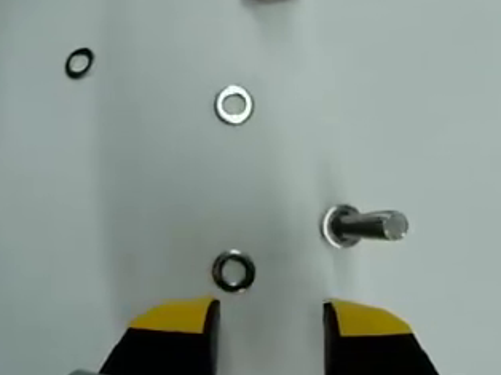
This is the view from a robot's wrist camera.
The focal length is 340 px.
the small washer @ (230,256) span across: 18 millimetres
